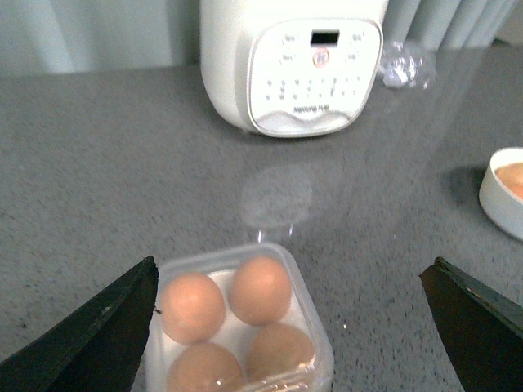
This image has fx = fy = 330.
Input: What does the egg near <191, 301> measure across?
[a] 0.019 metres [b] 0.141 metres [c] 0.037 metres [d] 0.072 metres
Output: [c] 0.037 metres
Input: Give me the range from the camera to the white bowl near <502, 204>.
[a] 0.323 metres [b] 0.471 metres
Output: [a] 0.323 metres
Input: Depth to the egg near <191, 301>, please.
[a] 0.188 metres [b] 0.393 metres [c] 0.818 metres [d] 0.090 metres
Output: [a] 0.188 metres
